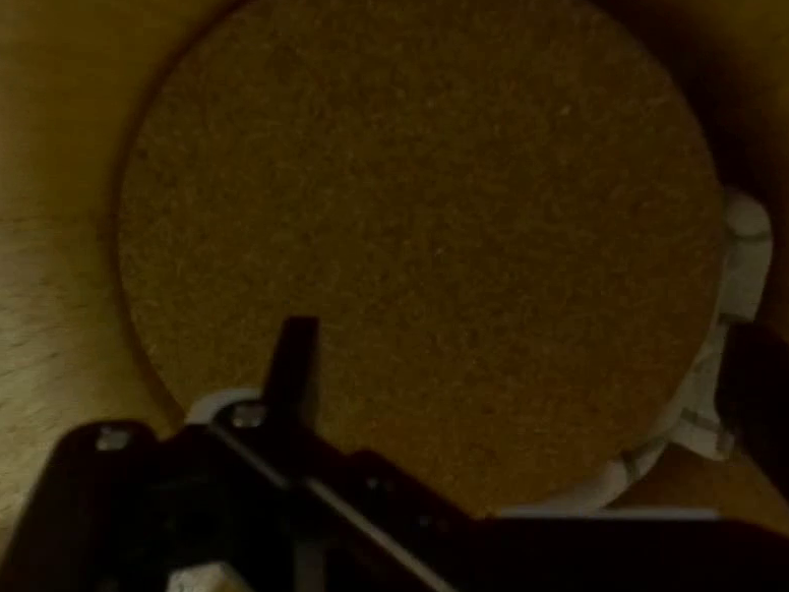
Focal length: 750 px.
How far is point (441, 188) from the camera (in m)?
0.230
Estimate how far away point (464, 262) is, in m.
0.235
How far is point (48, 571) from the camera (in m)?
0.083
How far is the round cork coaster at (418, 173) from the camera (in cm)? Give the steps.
Real size ≈ 18.3 cm
Opposite edges: (146, 113), (709, 318)
Apparent size = √((709 − 146)² + (318 − 113)²) = 599 px
Depth = focal length × real size ÷ apparent size = 750 × 18.3 ÷ 599 = 22.9 cm
